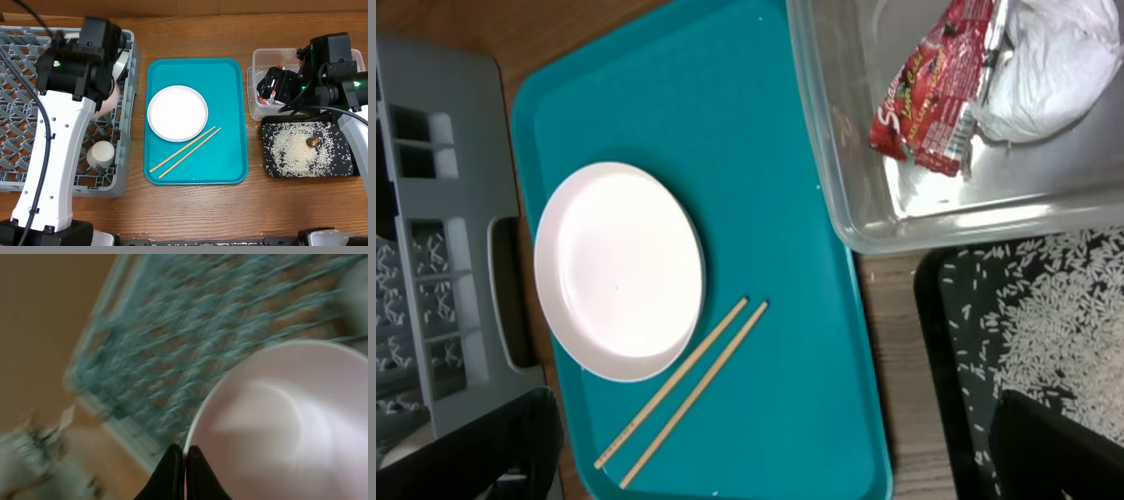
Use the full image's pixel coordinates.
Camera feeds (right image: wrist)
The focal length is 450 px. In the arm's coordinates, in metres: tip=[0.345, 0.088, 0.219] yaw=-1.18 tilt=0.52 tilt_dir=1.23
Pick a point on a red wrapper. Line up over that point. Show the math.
Red wrapper: pixel (932, 84)
Spot straight below the gripper: (907, 272)
Error right in the image ≈ 0.014 m
Error up in the image ≈ 0.116 m
Image right, in the arm's axes = (cos(yaw), sin(yaw)) = (cos(-1.18), sin(-1.18)) = (0.381, -0.925)
Image up, in the arm's axes = (-sin(yaw), cos(yaw)) = (0.925, 0.381)
Move = error right × image right + error up × image up = 0.014 × (0.381, -0.925) + 0.116 × (0.925, 0.381) = (0.113, 0.031) m
Goal = tip + move = (0.345, 0.088) + (0.113, 0.031) = (0.458, 0.119) m
Distance to move = √(0.113² + 0.031²) = 0.117 m
Lined up to begin with (within 0.02 m)? 0.117 ≥ 0.02, so no
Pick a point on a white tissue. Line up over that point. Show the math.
White tissue: pixel (1047, 63)
Spot straight below the gripper: (907, 272)
Error right in the image ≈ 0.070 m
Error up in the image ≈ 0.117 m
Image right, in the arm's axes = (cos(yaw), sin(yaw)) = (cos(-1.18), sin(-1.18)) = (0.381, -0.925)
Image up, in the arm's axes = (-sin(yaw), cos(yaw)) = (0.925, 0.381)
Move = error right × image right + error up × image up = 0.070 × (0.381, -0.925) + 0.117 × (0.925, 0.381) = (0.135, -0.020) m
Goal = tip + move = (0.345, 0.088) + (0.135, -0.020) = (0.480, 0.068) m
Distance to move = √(0.135² + (-0.020)²) = 0.136 m
Lined up to begin with (within 0.02 m)? 0.136 ≥ 0.02, so no
